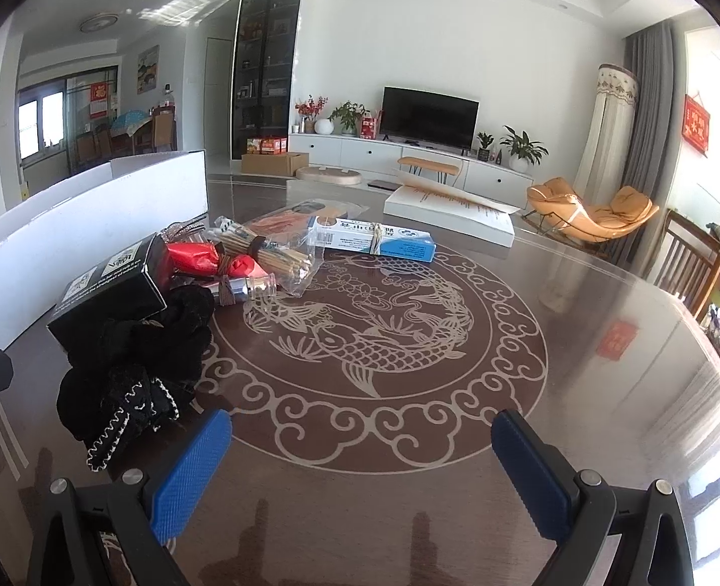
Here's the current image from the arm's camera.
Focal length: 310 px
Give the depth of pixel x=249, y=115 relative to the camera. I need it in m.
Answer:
~3.056m
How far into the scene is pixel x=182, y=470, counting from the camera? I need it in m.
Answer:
~0.064m
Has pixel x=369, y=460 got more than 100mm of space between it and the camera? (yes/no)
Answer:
yes
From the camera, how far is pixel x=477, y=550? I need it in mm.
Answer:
~102mm
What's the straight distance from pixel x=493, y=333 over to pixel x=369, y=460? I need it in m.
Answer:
~0.158m
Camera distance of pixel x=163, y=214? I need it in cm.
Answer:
~35.3cm
